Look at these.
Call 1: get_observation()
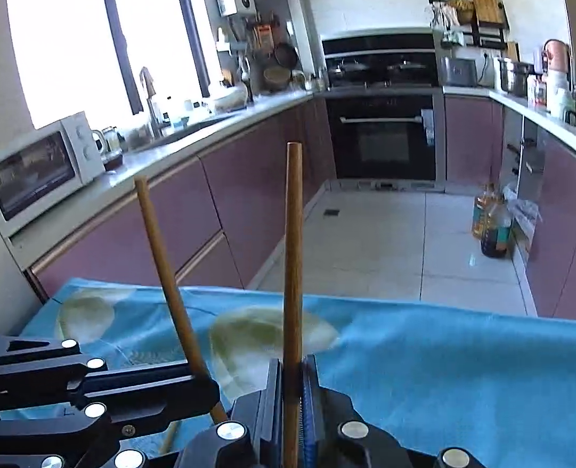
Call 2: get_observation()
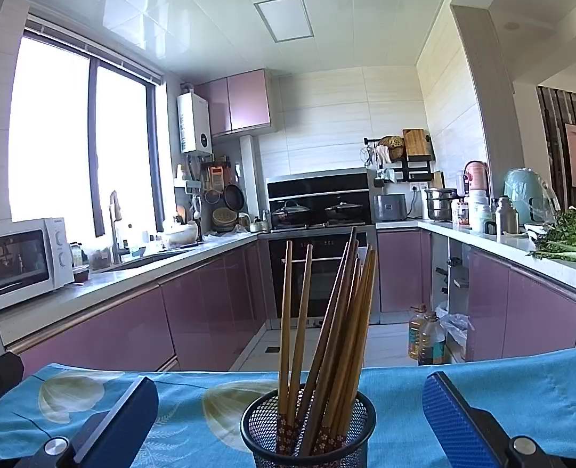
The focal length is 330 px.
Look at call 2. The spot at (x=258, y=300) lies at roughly 250.1 centimetres from the camera.
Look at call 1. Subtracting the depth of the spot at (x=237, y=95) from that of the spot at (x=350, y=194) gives 39.8 centimetres.
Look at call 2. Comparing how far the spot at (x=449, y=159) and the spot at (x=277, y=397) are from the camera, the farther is the spot at (x=449, y=159).
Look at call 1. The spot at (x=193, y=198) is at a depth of 111.8 centimetres.
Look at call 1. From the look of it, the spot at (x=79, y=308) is 43.0 centimetres from the camera.
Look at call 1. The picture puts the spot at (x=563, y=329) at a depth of 22.8 centimetres.
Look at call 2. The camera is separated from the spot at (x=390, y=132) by 281.7 centimetres.
